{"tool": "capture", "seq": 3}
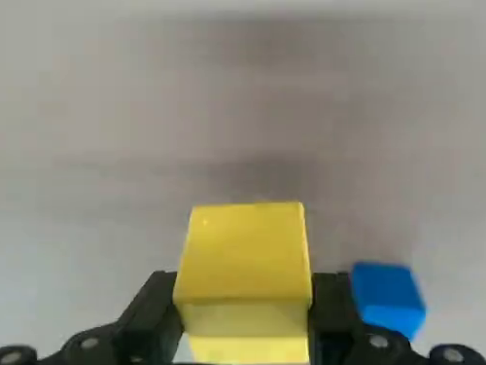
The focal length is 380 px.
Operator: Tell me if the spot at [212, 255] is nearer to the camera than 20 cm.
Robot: Yep
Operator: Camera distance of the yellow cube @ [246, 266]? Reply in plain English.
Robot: Estimated at 13.0 cm.
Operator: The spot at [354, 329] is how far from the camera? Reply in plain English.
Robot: The camera is 10.4 cm from the spot at [354, 329].
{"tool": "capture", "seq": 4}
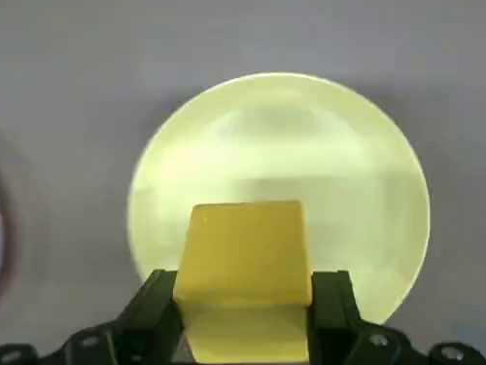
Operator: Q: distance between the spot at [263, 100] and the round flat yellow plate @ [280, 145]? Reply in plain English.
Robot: Approximately 2.9 cm.
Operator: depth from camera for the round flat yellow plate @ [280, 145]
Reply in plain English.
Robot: Approximately 23.3 cm.
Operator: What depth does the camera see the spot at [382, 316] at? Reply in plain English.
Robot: Close to 24.1 cm.
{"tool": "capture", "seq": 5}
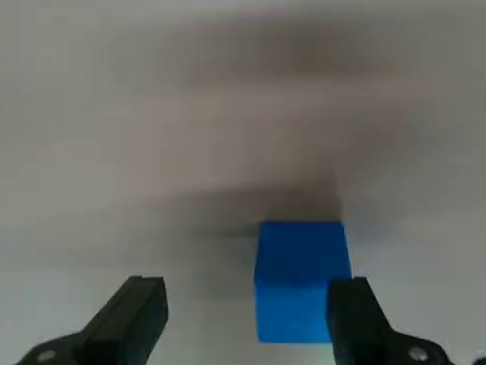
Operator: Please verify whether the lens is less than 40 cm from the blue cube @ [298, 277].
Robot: Yep
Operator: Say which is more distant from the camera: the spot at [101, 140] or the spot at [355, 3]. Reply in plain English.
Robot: That would be the spot at [101, 140].
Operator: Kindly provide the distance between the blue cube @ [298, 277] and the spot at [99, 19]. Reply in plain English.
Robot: About 15.2 cm apart.
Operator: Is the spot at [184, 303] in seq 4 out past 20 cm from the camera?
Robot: Nope
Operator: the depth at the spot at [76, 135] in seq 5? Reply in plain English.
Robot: About 20.7 cm from the camera.
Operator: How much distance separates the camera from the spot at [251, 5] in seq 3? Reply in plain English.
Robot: Maybe 22.1 cm.
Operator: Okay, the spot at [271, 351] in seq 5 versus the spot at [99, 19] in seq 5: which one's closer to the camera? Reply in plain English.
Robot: Closer: the spot at [99, 19] in seq 5
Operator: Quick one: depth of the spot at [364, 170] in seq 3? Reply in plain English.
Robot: It's 27.4 cm away.
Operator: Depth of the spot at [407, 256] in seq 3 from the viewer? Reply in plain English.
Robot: Its depth is about 31.6 cm.
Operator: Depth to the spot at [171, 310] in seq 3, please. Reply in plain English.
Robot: 12.4 cm.
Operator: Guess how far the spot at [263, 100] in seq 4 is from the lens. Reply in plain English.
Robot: Depth: 22.6 cm.
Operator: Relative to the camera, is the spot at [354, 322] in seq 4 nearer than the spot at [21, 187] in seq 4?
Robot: Yep
